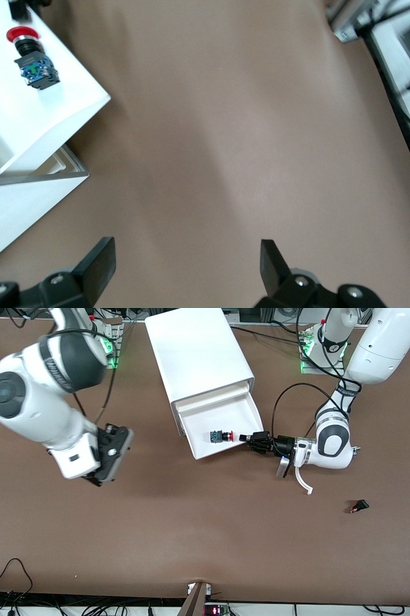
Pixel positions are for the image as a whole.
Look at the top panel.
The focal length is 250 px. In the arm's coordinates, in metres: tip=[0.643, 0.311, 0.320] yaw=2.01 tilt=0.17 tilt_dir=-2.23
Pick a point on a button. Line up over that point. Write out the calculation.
Button: pixel (29, 55)
Spot straight below the gripper: (212, 190)
Offset right in the image ≈ -0.235 m
Offset up in the image ≈ 0.201 m
Image right, in the arm's axes = (cos(yaw), sin(yaw)) = (cos(2.01), sin(2.01)) = (-0.425, 0.905)
Image up, in the arm's axes = (-sin(yaw), cos(yaw)) = (-0.905, -0.425)
Move = offset right · image right + offset up · image up = -0.235 · (-0.425, 0.905) + 0.201 · (-0.905, -0.425) = (-0.082, -0.298) m
Goal = tip + move = (0.643, 0.311) + (-0.082, -0.298) = (0.561, 0.013) m
Length of the move = √((-0.082)² + (-0.298)²) = 0.309 m
Lined up already (within 0.02 m)? 0.309 ≥ 0.02, so no
